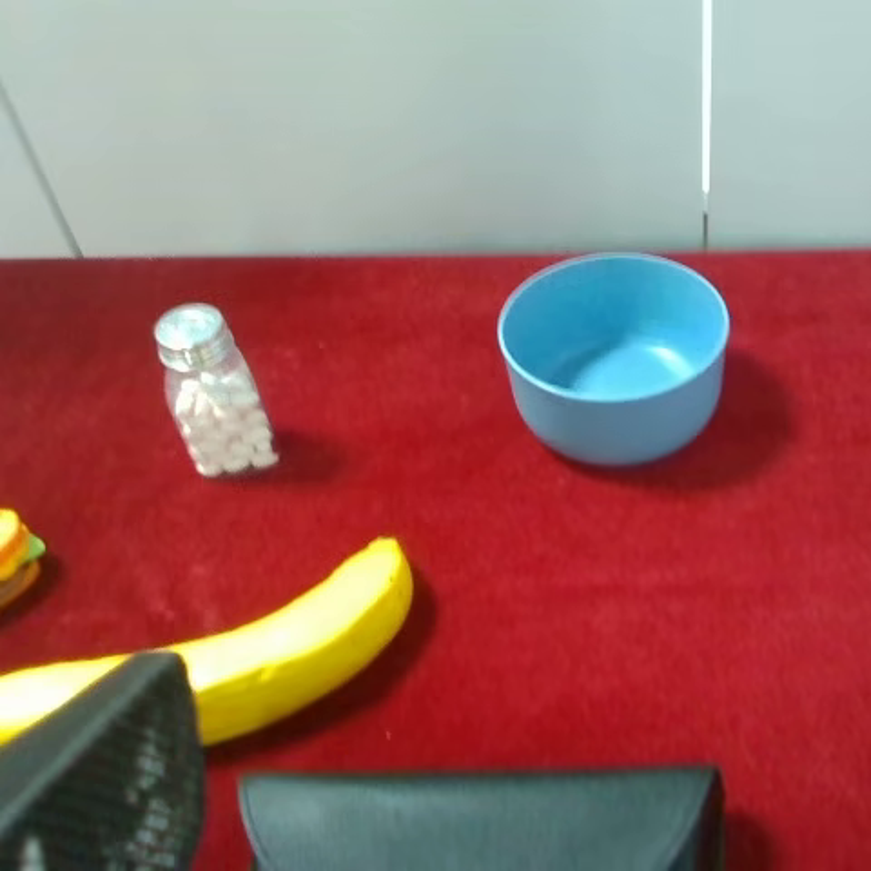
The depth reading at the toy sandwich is 508 mm.
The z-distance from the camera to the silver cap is 501 mm.
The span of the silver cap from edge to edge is 31 mm.
